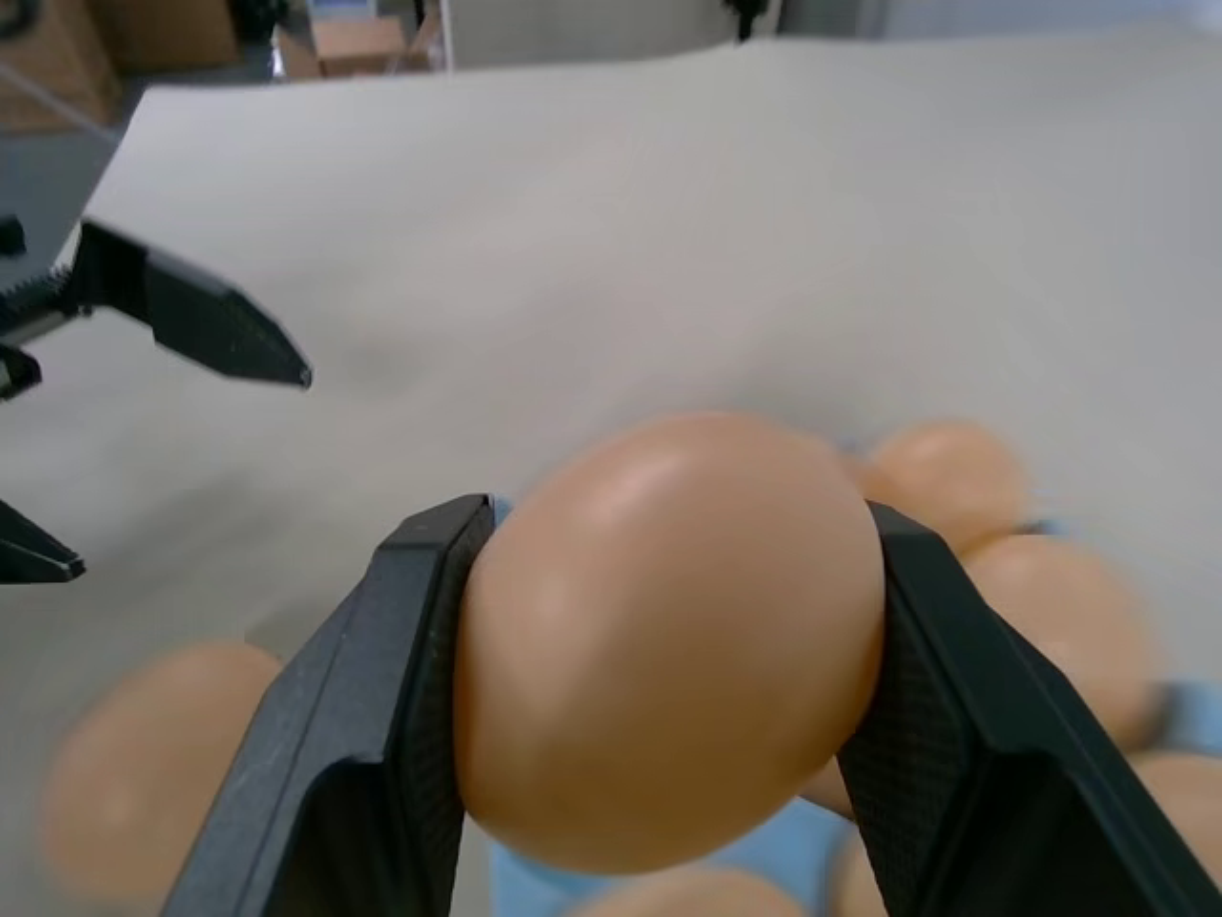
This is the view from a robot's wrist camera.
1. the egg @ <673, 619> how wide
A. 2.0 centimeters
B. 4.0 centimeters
B
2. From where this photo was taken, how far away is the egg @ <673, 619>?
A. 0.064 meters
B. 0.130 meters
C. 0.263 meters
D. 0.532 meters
A
